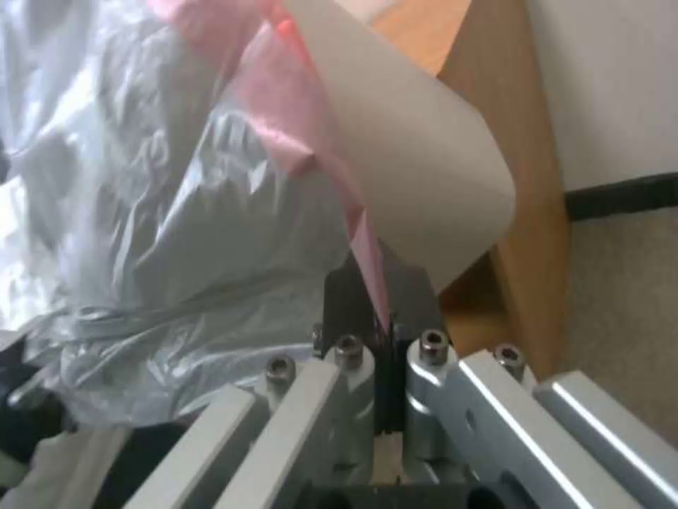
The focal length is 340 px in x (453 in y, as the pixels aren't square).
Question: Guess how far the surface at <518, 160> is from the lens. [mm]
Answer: 496 mm.

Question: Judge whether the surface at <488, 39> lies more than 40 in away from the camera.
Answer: No.

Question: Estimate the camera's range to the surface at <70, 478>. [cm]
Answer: 36.2 cm.

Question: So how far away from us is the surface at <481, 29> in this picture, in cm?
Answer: 41.6 cm.

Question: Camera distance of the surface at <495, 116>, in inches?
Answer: 17.1 in.

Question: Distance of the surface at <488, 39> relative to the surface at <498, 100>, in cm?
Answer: 5.9 cm.

